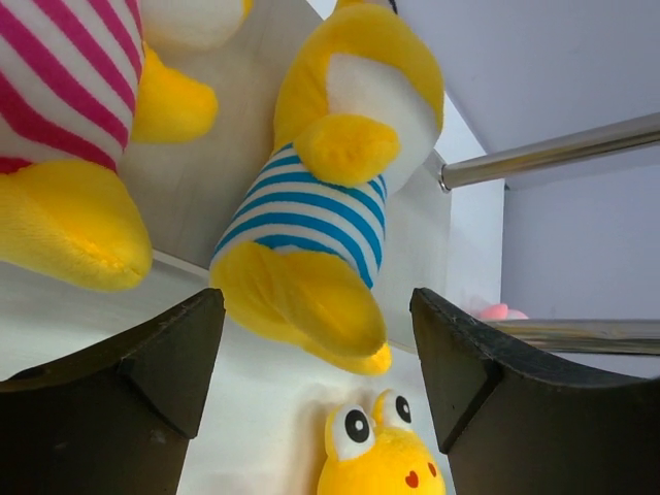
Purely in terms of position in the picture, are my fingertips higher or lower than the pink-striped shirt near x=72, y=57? Lower.
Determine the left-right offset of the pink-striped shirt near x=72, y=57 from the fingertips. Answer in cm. Left: 5.7cm.
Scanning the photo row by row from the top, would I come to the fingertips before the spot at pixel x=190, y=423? Yes.
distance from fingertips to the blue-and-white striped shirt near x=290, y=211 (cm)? 3.6cm.
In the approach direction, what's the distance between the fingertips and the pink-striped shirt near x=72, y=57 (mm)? 16mm.
